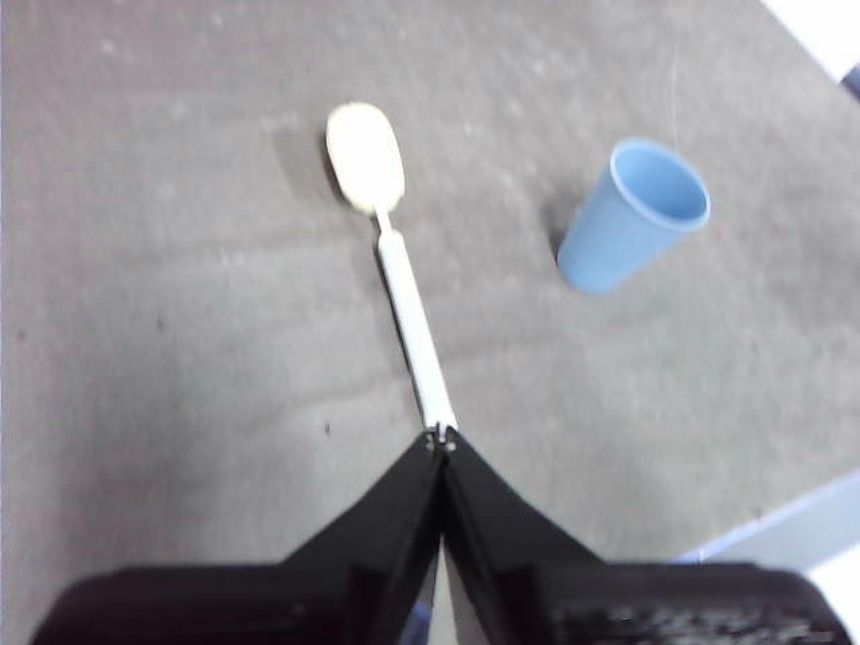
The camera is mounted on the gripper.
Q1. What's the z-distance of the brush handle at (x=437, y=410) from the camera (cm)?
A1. 40.3 centimeters

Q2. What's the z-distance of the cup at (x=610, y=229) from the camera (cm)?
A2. 45.2 centimeters

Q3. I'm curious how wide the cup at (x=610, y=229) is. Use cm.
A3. 7.1 centimeters

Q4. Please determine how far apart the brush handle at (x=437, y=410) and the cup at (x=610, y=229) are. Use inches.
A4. 7.4 inches

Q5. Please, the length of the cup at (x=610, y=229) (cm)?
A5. 12.4 centimeters

